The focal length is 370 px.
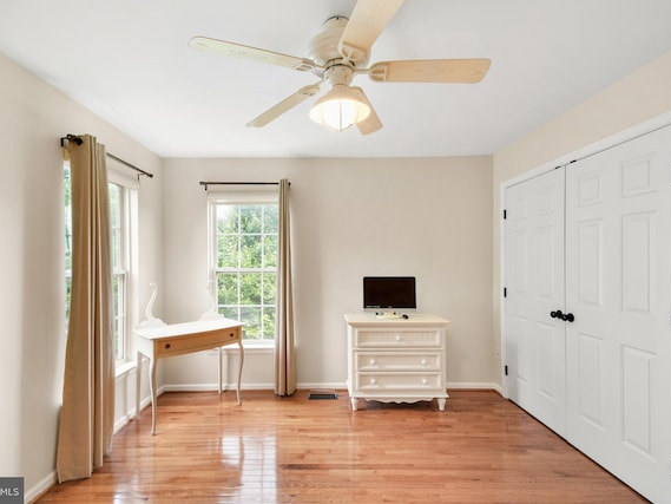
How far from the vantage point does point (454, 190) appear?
407 cm

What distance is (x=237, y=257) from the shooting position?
4.05 meters

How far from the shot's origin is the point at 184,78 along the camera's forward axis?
221cm

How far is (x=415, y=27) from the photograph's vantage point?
176 centimetres

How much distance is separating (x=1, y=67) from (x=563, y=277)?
3907 millimetres

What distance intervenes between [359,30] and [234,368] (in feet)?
11.7

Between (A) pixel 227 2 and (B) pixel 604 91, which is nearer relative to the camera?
(A) pixel 227 2

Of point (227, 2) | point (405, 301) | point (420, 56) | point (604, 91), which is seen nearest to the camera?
point (227, 2)

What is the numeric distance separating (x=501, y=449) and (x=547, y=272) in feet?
4.75

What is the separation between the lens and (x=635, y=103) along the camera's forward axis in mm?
2291

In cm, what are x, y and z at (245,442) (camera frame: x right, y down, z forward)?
(-70, 147, 280)

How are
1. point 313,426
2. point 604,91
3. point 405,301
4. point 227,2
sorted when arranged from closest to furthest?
point 227,2
point 604,91
point 313,426
point 405,301

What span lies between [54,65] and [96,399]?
207 cm

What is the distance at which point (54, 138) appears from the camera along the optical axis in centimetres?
229

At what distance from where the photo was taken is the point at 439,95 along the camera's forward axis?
99.1 inches

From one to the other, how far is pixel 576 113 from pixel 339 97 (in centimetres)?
220

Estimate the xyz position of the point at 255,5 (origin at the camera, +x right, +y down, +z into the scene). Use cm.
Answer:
(-35, -107, 158)

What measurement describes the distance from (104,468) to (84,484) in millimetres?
181

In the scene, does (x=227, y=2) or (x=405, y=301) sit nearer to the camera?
(x=227, y=2)

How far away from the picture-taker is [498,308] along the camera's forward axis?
394cm

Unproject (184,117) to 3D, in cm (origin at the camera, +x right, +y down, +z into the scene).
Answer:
(-119, -106, 283)

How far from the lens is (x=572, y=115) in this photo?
2.81 meters

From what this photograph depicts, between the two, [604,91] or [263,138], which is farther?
[263,138]
